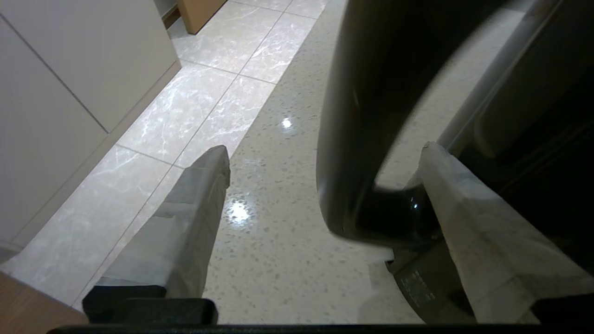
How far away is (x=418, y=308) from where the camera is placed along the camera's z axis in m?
0.197

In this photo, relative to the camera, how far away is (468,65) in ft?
1.087

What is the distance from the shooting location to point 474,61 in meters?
0.334

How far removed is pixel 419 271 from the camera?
173 mm

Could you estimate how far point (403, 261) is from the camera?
7.35 inches

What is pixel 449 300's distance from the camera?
0.162 meters
